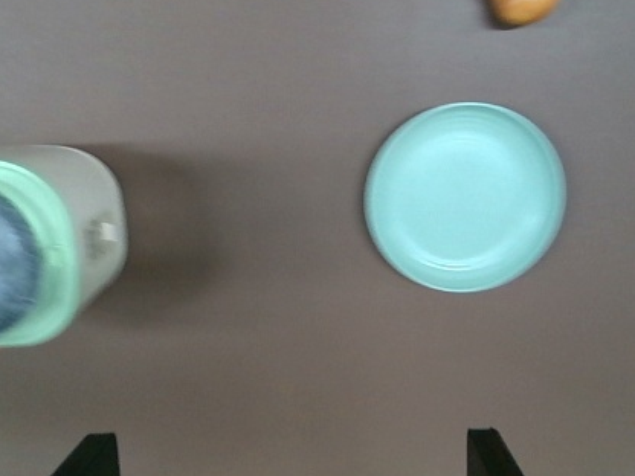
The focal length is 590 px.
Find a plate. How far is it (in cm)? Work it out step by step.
Position in the image: (467, 189)
Opposite edges: (365, 197), (565, 197)
Apparent size = 565 - 365 = 200 px
True size ≈ 20.3 cm
Distance = focal length · true size / apparent size = 590 · 20.3 / 200 = 59.9 cm
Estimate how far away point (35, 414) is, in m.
0.70
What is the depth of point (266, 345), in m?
0.67
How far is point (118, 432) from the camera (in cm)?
70.5
